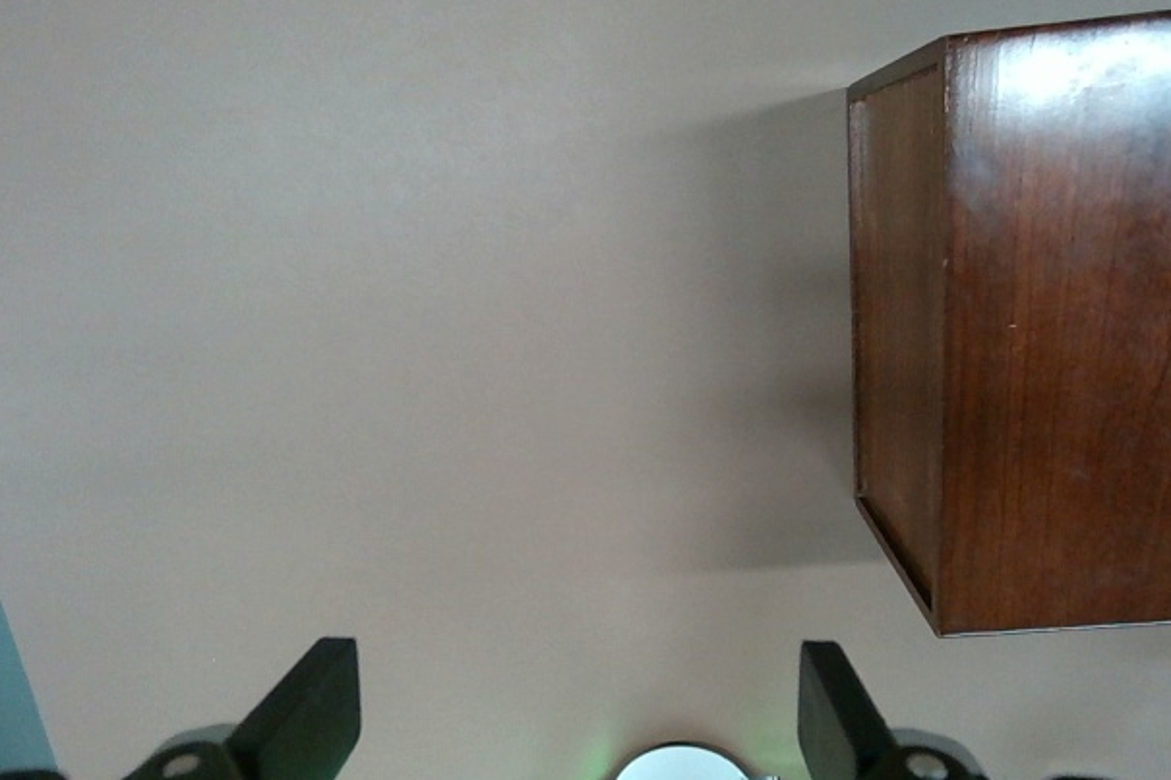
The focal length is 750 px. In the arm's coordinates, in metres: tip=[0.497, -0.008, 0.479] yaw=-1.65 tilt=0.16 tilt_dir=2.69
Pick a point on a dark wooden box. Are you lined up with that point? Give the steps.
Dark wooden box: pixel (1048, 171)
Going straight down, the gripper lands at: (645, 336)
Error right in the picture: about 0.220 m
Error up in the picture: about 0.118 m
Picture right, in the arm's axes = (cos(yaw), sin(yaw)) = (cos(-1.65), sin(-1.65)) = (-0.079, -0.997)
Picture up, in the arm's axes = (-sin(yaw), cos(yaw)) = (0.997, -0.079)
Move = error right * picture right + error up * picture up = 0.220 * (-0.079, -0.997) + 0.118 * (0.997, -0.079) = (0.100, -0.229) m
Target = tip + move = (0.497, -0.008) + (0.100, -0.229) = (0.597, -0.237) m
Length of the move = sqrt(0.100^2 + (-0.229)^2) = 0.250 m
Lined up (within 0.02 m)? 0.250 >= 0.02, so no
